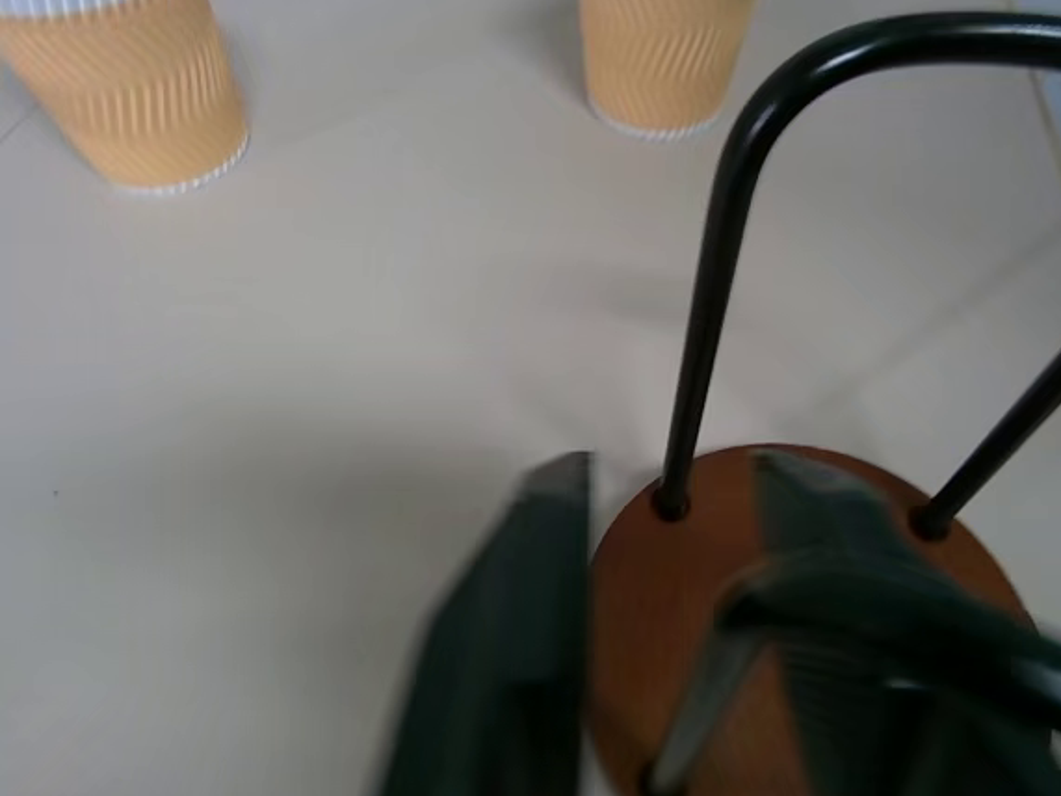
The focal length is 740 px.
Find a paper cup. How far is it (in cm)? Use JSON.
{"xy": [662, 30], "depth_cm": 23.9}
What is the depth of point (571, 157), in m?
0.27
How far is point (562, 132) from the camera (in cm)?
27.8
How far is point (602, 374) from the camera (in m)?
0.22
